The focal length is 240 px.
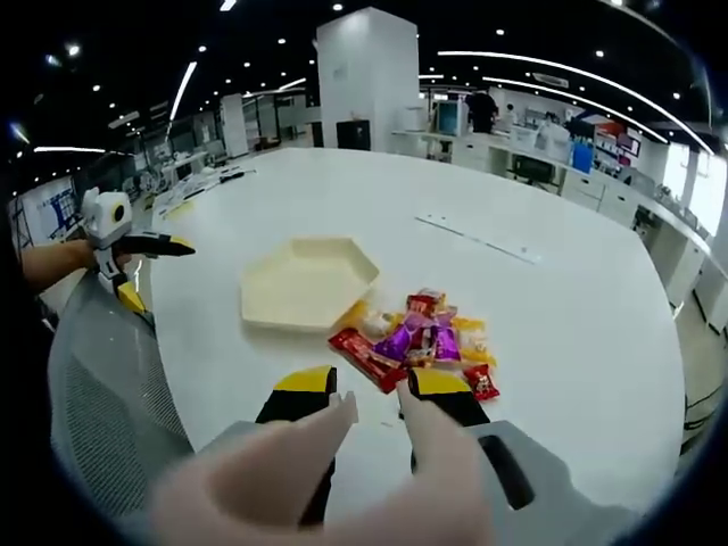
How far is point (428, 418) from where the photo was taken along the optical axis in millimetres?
71

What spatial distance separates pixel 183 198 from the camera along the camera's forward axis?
855mm

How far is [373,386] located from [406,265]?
0.217 metres

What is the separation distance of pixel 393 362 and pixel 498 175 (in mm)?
2774

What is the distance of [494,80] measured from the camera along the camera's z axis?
4.032m

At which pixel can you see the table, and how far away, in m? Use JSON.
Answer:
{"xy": [569, 307], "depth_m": 0.287}

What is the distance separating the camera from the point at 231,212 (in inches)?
25.66

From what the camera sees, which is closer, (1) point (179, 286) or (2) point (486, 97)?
(1) point (179, 286)

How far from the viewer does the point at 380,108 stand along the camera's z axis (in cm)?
241.2

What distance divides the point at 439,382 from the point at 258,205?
0.732 m

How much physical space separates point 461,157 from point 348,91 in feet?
5.350

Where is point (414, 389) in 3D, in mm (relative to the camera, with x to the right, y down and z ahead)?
(19, 50, 90)

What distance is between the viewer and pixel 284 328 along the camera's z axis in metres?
0.272

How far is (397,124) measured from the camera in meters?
2.674

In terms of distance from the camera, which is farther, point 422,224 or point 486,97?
point 486,97

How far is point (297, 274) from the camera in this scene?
0.380m

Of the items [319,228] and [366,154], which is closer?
[319,228]

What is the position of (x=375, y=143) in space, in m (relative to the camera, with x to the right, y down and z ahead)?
(0.079, -1.501, 2.633)

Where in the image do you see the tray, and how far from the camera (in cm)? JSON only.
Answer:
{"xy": [305, 283], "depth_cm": 36.1}
